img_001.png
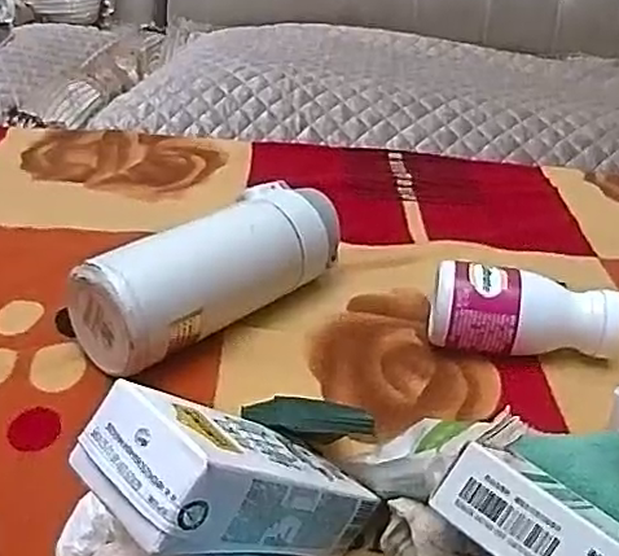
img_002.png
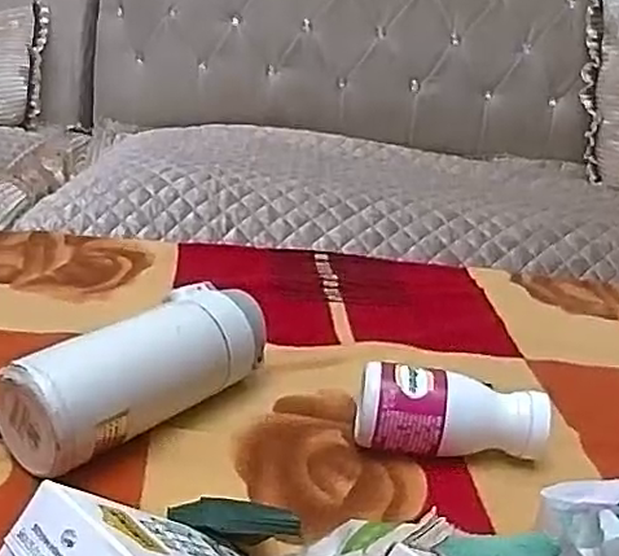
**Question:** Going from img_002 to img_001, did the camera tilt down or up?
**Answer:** down

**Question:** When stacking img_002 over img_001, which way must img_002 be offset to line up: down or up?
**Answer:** up

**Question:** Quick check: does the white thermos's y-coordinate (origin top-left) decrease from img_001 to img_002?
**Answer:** no

